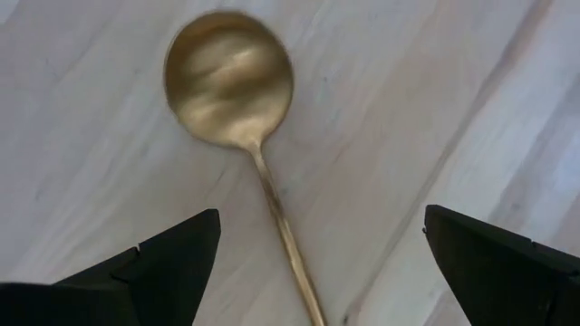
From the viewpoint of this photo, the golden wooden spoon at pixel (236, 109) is 11cm away.
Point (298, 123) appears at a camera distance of 13cm.
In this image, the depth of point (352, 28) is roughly 13cm.
